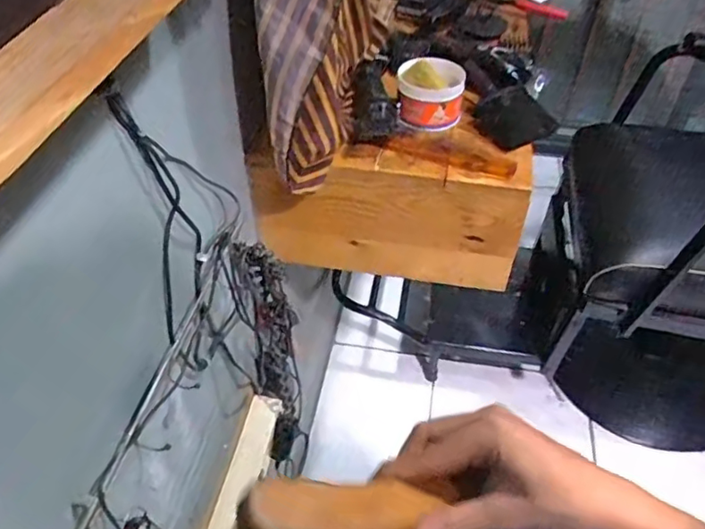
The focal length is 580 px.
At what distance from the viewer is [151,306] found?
1.741ft

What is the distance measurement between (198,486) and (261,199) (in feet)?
1.19

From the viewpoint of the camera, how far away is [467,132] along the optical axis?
2.381 feet

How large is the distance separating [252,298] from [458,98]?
0.38 metres

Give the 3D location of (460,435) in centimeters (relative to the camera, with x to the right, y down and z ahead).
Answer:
(6.4, 10.1, 34.1)

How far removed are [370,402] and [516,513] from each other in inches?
46.72

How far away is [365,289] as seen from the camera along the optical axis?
1.37 m

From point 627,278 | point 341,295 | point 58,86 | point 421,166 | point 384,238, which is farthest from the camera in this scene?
point 341,295

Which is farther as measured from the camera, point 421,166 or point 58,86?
point 421,166

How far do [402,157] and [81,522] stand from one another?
1.620ft

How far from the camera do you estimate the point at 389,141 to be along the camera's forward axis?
0.70m

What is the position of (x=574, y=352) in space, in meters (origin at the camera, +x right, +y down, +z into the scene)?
(0.535, 0.212, 1.394)

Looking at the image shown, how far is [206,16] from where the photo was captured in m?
0.56

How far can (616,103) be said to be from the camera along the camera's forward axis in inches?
94.76

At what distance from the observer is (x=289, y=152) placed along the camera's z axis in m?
0.62

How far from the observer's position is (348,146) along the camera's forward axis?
70.0cm

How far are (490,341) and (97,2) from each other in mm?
1326

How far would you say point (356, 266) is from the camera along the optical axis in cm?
81.7

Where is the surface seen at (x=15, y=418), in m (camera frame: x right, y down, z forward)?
(-0.212, 0.097, 0.364)

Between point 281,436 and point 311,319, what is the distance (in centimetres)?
58.6

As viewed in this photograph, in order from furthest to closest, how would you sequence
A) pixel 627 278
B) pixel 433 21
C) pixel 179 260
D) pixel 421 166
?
pixel 627 278
pixel 433 21
pixel 421 166
pixel 179 260

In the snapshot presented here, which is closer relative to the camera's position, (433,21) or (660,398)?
(433,21)

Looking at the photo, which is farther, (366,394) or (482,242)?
(366,394)
